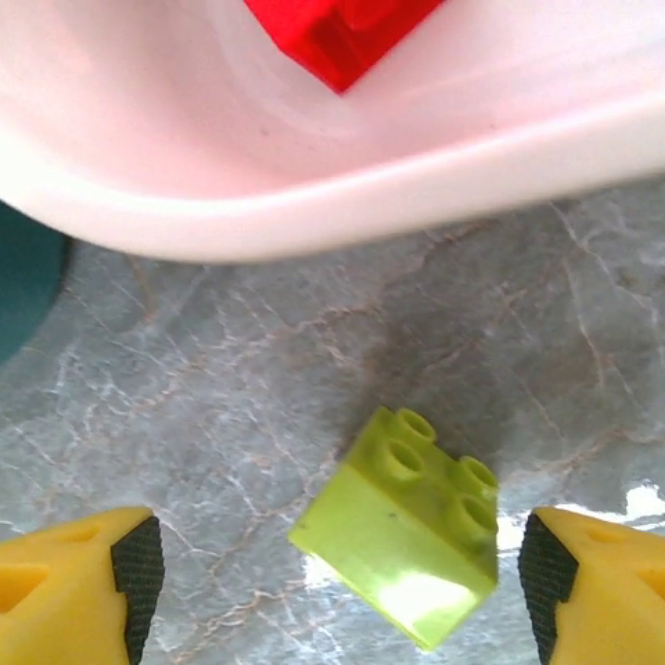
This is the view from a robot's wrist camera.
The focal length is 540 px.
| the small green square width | 31 millimeters |
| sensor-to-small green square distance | 89 millimeters |
